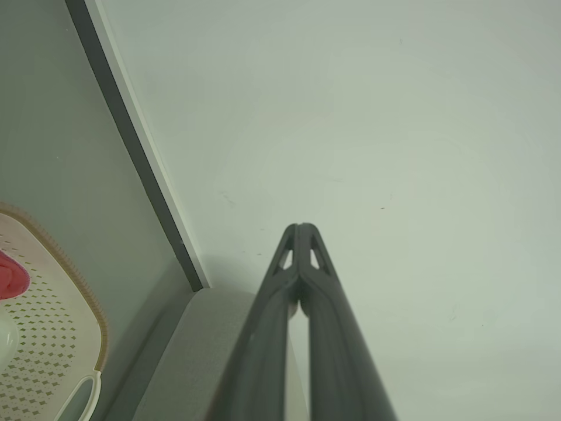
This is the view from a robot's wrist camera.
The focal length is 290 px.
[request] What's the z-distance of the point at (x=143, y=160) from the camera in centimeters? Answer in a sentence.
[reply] The distance from the camera to the point at (x=143, y=160) is 68.4 centimeters.
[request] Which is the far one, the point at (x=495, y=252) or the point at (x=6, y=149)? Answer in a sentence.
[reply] Ranking the point at (x=495, y=252) and the point at (x=6, y=149) by depth, the farther comes out as the point at (x=495, y=252).
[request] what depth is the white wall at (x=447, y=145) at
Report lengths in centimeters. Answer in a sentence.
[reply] Relative to the camera, the white wall at (x=447, y=145) sits at a depth of 57.7 centimeters.
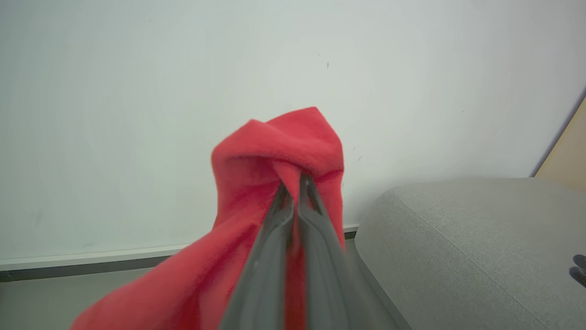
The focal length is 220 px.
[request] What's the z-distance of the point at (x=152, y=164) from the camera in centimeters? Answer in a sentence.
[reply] The distance from the camera to the point at (x=152, y=164) is 49.9 centimeters.
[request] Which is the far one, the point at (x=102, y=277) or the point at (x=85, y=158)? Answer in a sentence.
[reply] Ranking the point at (x=102, y=277) and the point at (x=85, y=158) by depth, the farther comes out as the point at (x=102, y=277).
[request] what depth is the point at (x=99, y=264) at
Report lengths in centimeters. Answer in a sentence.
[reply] Relative to the camera, the point at (x=99, y=264) sits at a depth of 55.9 centimeters.
